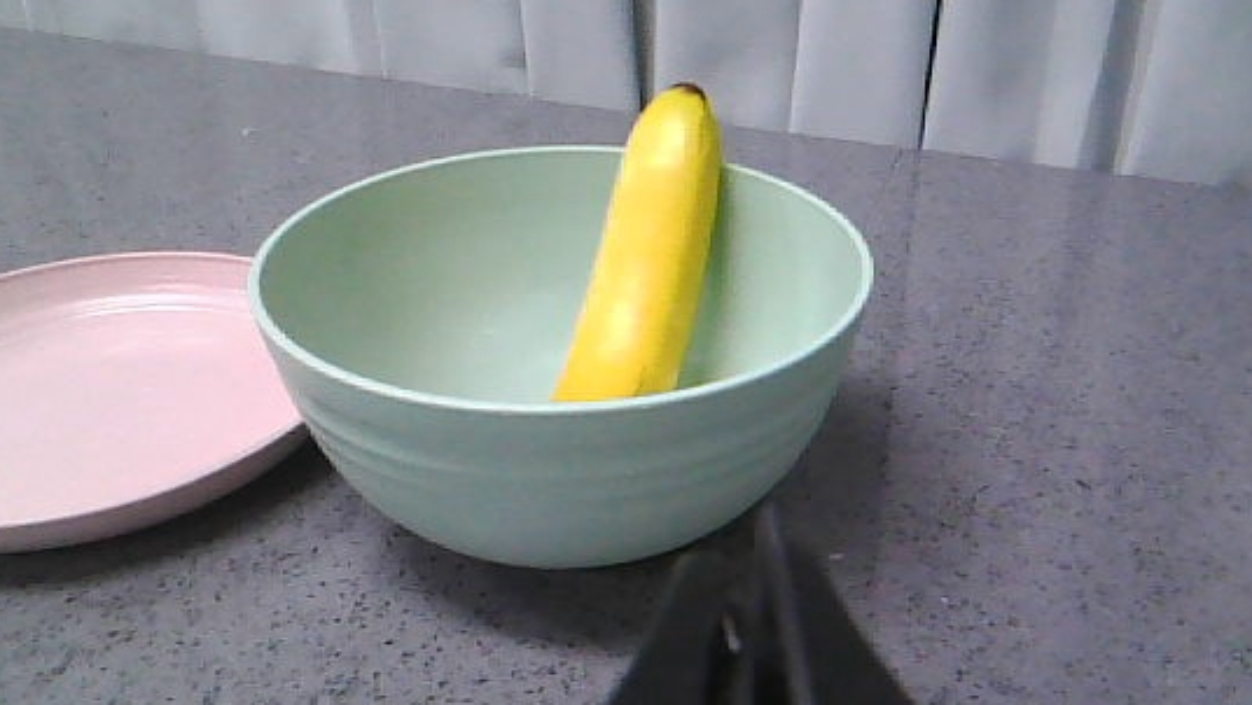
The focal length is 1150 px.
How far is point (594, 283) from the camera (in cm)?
41.8
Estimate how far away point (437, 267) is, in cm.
44.9
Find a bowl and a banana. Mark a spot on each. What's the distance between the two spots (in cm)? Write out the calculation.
Bowl: at (416, 297), depth ≈ 44.3 cm
Banana: at (634, 327), depth ≈ 40.4 cm
Difference across the image ≈ 8.7 cm
Depth difference = 44.3 − 40.4 = 3.9 cm
Straight-line distance = √(difference across the image² + depth difference²) = √(8.7² + 3.9²) = 9.5 cm
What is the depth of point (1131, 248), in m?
0.639
